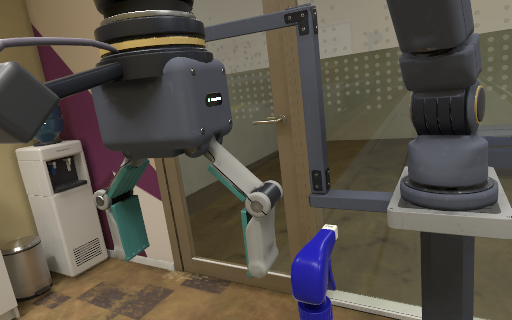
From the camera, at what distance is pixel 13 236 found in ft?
7.826

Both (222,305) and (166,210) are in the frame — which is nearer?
(222,305)

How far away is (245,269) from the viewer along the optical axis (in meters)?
2.052

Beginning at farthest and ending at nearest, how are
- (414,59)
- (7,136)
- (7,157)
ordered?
(7,157) > (414,59) > (7,136)

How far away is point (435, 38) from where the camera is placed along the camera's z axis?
412mm

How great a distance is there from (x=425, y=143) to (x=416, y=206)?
0.311ft

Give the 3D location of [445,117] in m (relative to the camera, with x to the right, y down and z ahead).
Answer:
(0.262, -0.059, 0.458)

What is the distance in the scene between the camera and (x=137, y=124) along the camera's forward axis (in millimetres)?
190

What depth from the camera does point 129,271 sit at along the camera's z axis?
243.6cm

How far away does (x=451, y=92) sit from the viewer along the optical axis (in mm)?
450

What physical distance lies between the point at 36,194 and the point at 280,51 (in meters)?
2.009

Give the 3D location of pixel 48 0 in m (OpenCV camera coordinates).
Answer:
(-1.454, -1.118, 2.328)

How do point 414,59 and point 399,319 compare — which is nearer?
point 414,59

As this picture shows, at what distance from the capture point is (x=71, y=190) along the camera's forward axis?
2.407 metres

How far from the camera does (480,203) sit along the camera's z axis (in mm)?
455

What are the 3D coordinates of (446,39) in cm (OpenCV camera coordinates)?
(23.2, -14.7, 40.5)

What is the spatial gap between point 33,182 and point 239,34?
2.341 m

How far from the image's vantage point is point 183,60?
17.5cm

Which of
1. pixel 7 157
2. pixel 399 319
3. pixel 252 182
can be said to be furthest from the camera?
pixel 7 157

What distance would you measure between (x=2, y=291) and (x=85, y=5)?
1.832 metres

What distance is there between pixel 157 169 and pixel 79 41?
2126 mm

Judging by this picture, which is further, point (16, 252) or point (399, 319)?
point (16, 252)

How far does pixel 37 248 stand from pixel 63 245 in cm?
15.8
